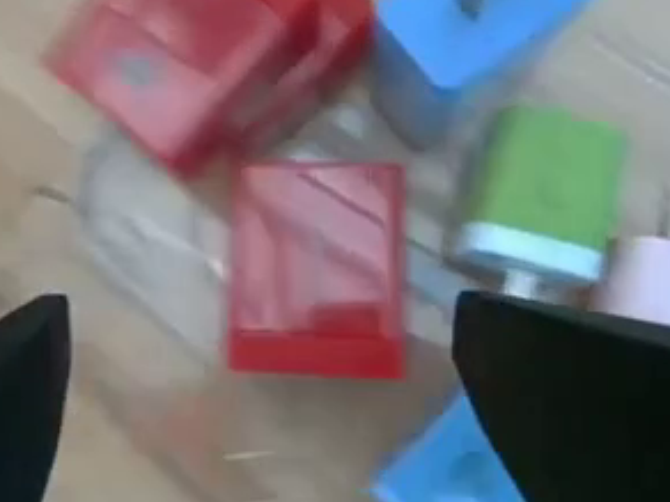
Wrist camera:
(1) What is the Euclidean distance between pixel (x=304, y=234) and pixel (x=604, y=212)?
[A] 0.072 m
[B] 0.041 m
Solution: A
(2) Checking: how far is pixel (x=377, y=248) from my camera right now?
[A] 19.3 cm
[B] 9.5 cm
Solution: A
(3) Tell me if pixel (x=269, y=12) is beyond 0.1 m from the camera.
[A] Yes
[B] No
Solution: A
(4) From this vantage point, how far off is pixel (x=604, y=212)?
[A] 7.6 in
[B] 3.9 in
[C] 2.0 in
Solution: A
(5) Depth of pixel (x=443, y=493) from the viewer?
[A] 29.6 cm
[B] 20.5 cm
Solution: B
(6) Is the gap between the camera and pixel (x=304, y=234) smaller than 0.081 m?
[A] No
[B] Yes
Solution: A
